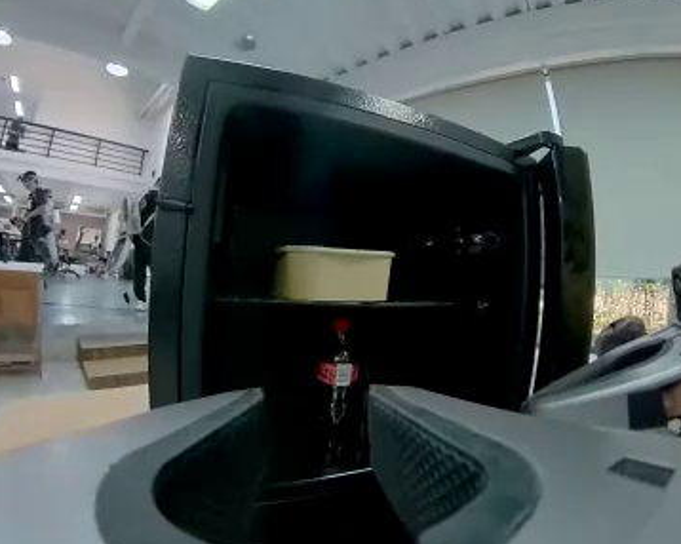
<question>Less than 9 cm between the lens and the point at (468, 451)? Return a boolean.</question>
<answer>true</answer>
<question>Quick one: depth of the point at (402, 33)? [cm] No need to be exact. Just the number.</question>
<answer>181</answer>
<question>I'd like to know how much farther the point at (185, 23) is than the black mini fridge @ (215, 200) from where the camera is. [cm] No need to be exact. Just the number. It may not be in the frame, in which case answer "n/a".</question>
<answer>134</answer>
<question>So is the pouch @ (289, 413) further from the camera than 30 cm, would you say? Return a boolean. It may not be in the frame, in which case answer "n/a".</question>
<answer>n/a</answer>
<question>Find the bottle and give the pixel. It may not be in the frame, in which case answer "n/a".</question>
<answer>(335, 383)</answer>
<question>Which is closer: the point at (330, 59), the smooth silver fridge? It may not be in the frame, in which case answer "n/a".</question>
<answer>n/a</answer>
